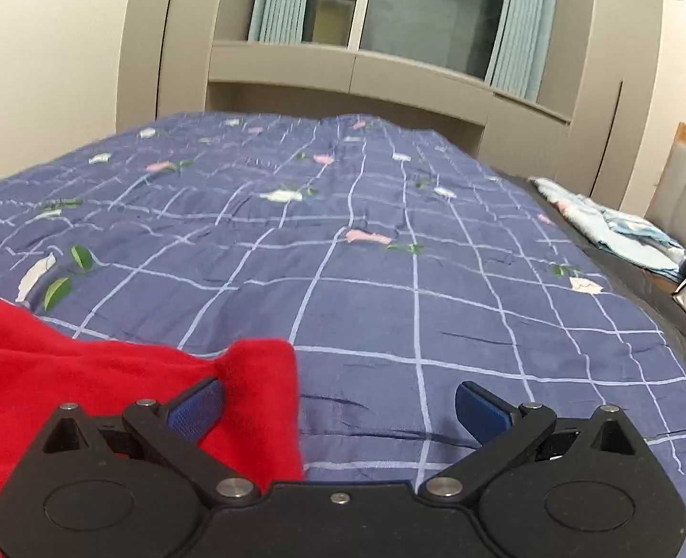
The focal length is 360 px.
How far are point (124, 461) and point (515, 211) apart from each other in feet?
1.812

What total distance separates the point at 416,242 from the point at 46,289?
30.8 cm

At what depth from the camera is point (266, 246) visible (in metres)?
0.289

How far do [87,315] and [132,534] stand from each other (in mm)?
190

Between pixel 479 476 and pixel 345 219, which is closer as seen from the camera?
pixel 479 476

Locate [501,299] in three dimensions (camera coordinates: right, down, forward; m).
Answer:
(0.123, 0.015, 0.258)

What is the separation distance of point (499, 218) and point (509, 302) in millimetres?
239

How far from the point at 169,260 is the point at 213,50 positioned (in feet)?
5.238

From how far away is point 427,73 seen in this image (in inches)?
54.57

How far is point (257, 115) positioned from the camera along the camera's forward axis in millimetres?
1051

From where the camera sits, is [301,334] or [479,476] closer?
[479,476]

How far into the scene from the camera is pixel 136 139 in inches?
24.44

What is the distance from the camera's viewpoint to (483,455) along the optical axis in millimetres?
63

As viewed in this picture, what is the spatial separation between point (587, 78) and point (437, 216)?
1723 mm

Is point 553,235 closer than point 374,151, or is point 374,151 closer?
point 553,235

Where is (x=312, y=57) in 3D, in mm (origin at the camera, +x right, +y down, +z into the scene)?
(-132, -991, 1373)

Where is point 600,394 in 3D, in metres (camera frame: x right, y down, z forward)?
(0.169, 0.073, 0.180)

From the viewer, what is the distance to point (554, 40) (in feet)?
4.919

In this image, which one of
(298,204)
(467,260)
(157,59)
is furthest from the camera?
(157,59)

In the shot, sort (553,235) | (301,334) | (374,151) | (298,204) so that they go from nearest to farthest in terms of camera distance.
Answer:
(301,334) < (298,204) < (553,235) < (374,151)

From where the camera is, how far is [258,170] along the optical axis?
499 millimetres

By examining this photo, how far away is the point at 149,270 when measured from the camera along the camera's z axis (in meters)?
0.229

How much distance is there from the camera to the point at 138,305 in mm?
198
